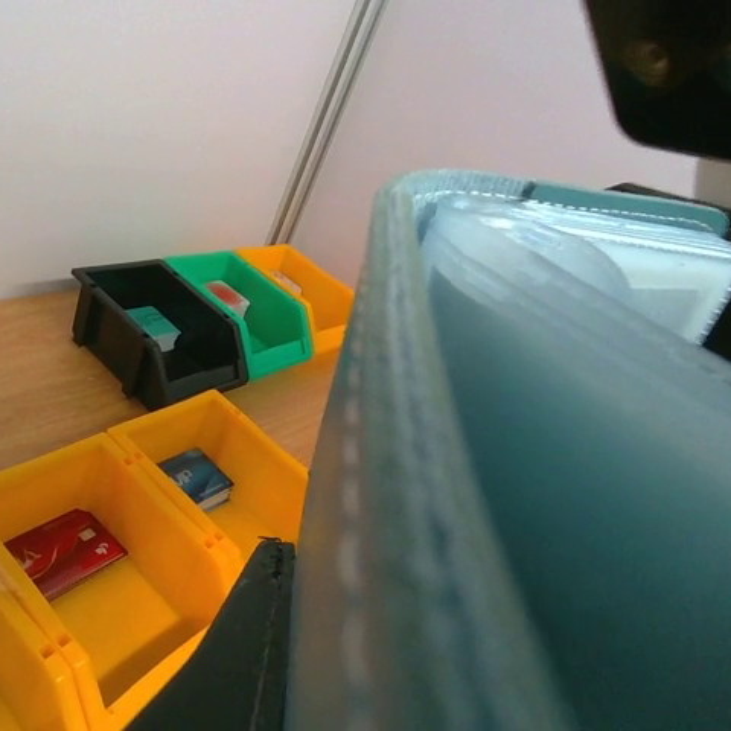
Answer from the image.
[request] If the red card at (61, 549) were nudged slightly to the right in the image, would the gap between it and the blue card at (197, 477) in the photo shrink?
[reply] Yes
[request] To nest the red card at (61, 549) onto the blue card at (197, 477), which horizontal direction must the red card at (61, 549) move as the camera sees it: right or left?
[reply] Right
